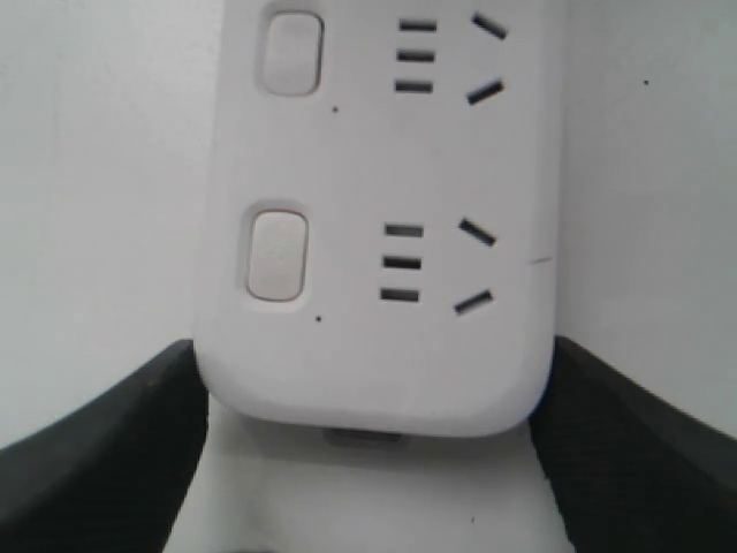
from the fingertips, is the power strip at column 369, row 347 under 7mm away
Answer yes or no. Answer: No
